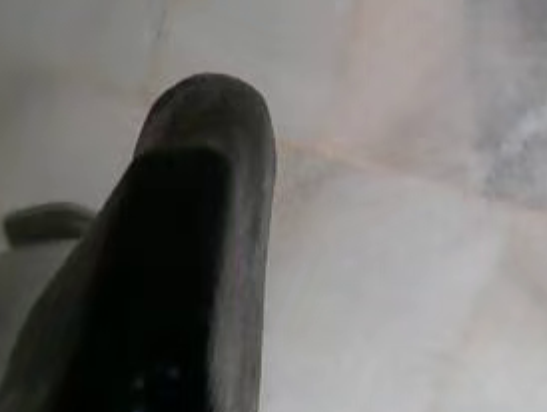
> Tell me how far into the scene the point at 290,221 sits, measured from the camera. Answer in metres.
0.654 metres
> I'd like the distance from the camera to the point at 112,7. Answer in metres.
0.638 metres
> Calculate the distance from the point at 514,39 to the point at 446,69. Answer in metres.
0.063 metres
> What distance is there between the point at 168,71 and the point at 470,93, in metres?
0.245 metres
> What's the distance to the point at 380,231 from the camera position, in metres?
0.654 metres
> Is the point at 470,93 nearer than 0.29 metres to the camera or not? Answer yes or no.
No
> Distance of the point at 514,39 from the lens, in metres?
0.639 metres
